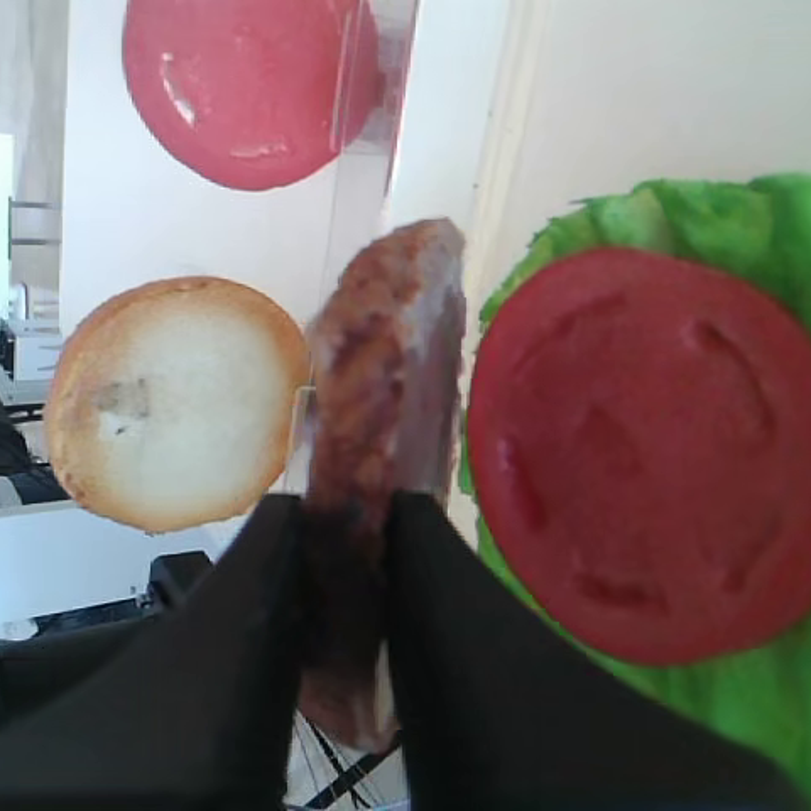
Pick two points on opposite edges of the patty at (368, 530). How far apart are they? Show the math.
Physical size ≈ 7.7 cm
Endpoints: (350, 746), (394, 231)
Apparent size = √((394 − 350)² + (746 − 231)²) = 517 px
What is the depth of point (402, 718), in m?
0.106
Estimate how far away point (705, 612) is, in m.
0.148
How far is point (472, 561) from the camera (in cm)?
9.6
